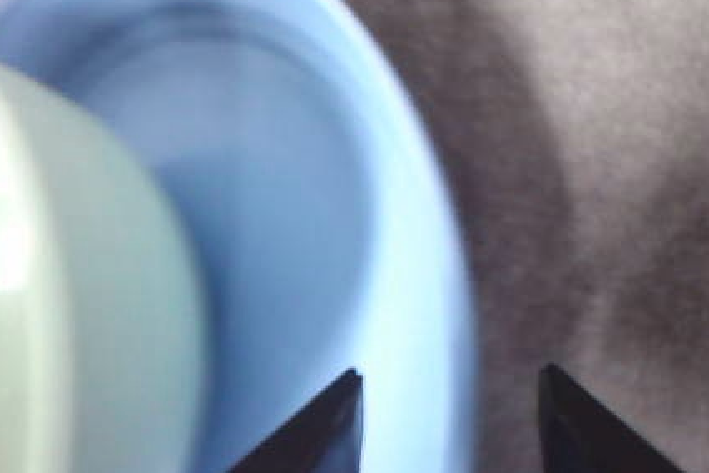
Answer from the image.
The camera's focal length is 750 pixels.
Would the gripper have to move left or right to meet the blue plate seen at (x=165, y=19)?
Left.
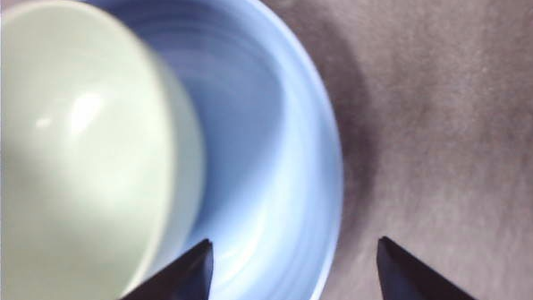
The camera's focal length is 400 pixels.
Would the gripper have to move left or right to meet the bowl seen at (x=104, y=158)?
Left.
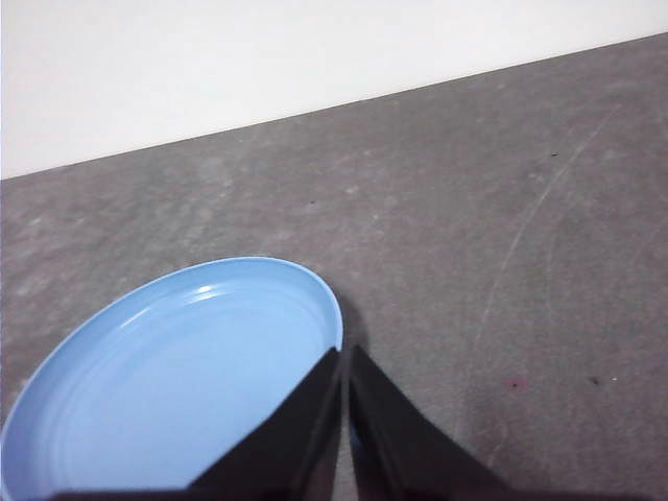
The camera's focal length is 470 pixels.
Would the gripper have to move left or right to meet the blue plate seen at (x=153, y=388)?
Left.
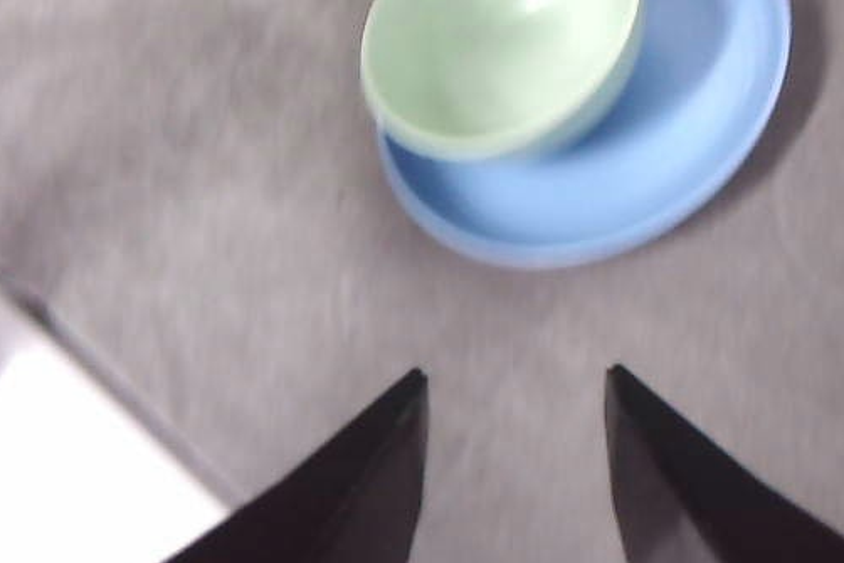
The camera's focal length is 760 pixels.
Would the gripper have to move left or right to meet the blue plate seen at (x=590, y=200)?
Right.
